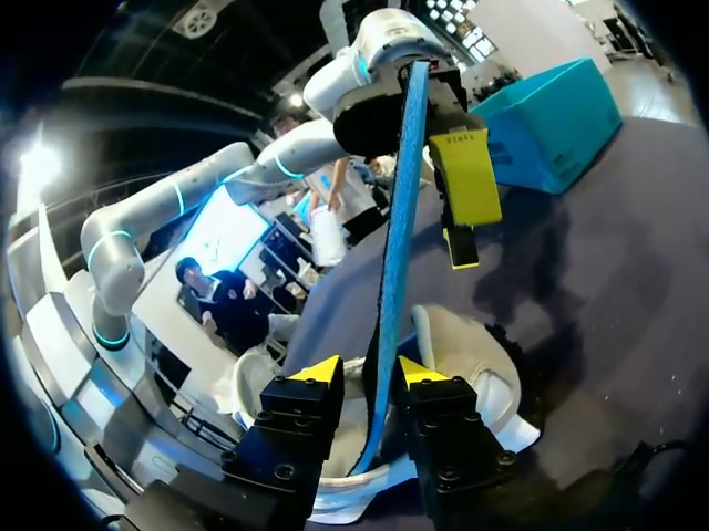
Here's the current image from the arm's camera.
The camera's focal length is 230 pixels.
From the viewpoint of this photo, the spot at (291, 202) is 3.22 meters away.
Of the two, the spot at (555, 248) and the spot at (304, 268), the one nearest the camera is the spot at (555, 248).
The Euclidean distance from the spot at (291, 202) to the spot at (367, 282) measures 3.11 meters.
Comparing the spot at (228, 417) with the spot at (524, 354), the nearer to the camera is the spot at (524, 354).
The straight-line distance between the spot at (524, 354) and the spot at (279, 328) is 1.93 meters.
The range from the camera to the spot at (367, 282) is 0.54 meters.
